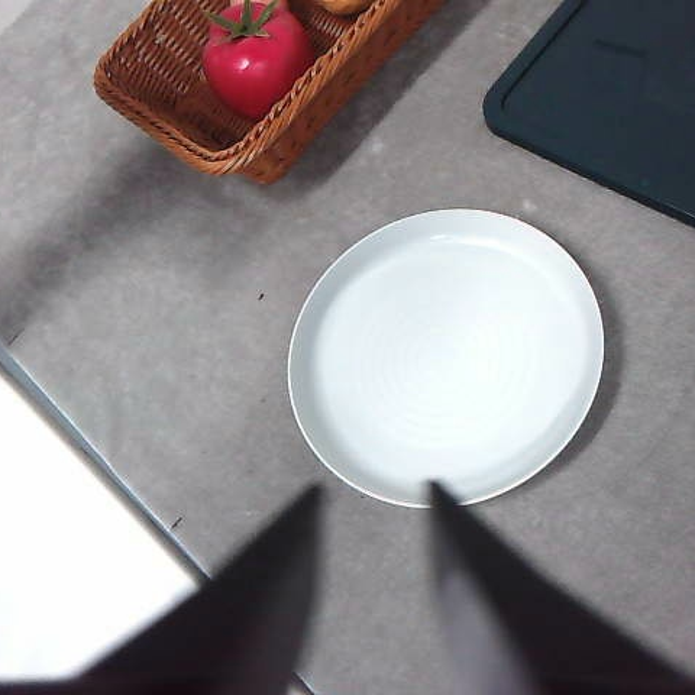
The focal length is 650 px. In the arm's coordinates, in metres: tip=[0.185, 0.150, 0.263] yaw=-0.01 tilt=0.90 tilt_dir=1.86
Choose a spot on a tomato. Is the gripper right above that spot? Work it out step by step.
Tomato: at (259, 49)
Going straight down, the gripper lands at: (537, 617)
Error right in the image: about -0.138 m
Error up in the image: about 0.357 m
Image right, in the arm's axes = (cos(yaw), sin(yaw)) = (cos(-0.01), sin(-0.01)) = (1.000, -0.010)
Image up, in the arm's axes = (-sin(yaw), cos(yaw)) = (0.010, 1.000)
Move = error right * image right + error up * image up = -0.138 * (1.000, -0.010) + 0.357 * (0.010, 1.000) = (-0.134, 0.358) m
Target = tip + move = (0.185, 0.150) + (-0.134, 0.358) = (0.051, 0.508) m
Length of the move = sqrt((-0.134)^2 + 0.358^2) = 0.382 m
Lined up (within 0.02 m)? 0.382 >= 0.02, so no
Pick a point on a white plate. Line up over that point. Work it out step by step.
White plate: at (445, 346)
Going straight down, the gripper lands at: (537, 617)
Error right in the image: about -0.036 m
Error up in the image: about 0.150 m
Image right, in the arm's axes = (cos(yaw), sin(yaw)) = (cos(-0.01), sin(-0.01)) = (1.000, -0.010)
Image up, in the arm's axes = (-sin(yaw), cos(yaw)) = (0.010, 1.000)
Move = error right * image right + error up * image up = -0.036 * (1.000, -0.010) + 0.150 * (0.010, 1.000) = (-0.034, 0.150) m
Target = tip + move = (0.185, 0.150) + (-0.034, 0.150) = (0.151, 0.300) m
Length of the move = sqrt((-0.034)^2 + 0.150^2) = 0.154 m
Lined up to begin with (within 0.02 m)? 0.154 >= 0.02, so no
